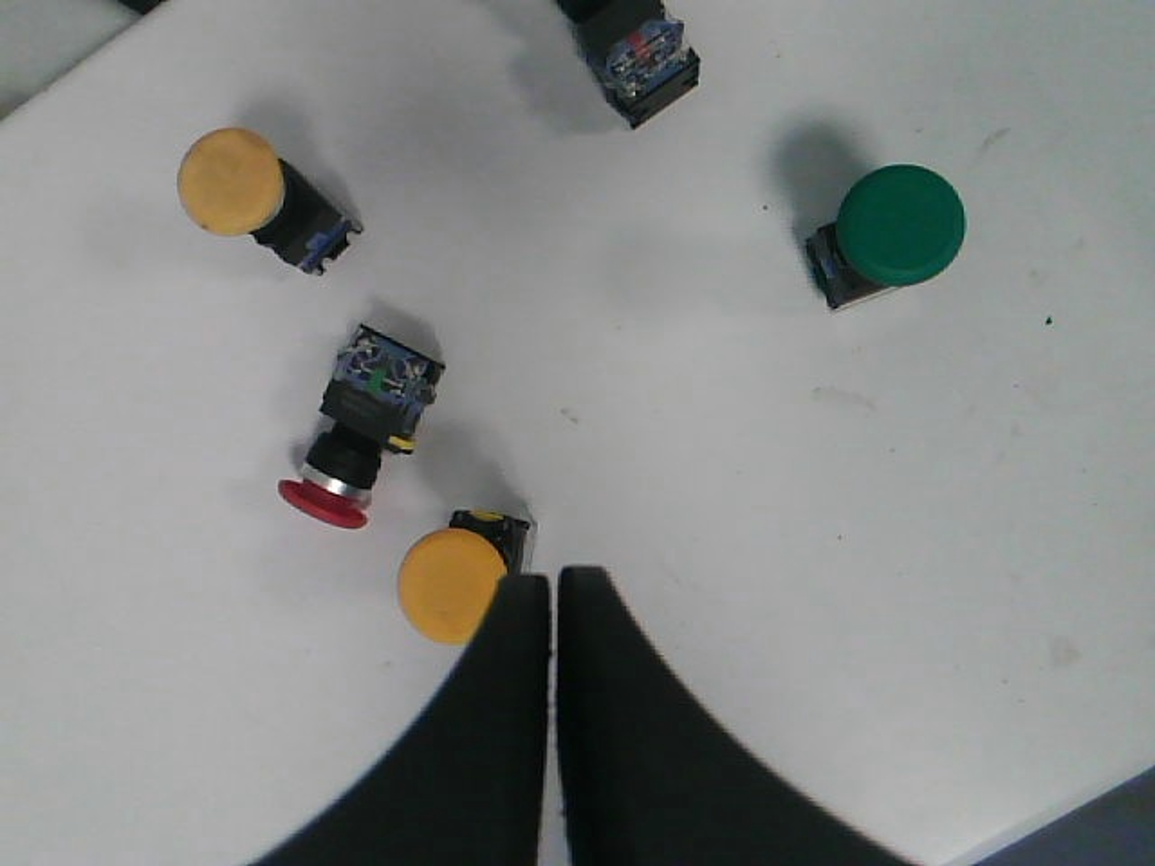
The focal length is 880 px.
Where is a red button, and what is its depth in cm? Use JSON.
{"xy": [338, 473], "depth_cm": 34.5}
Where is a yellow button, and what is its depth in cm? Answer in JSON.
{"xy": [450, 585], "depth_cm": 30.2}
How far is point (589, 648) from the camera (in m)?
0.09
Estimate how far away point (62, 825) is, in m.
0.41
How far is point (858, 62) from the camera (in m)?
0.36
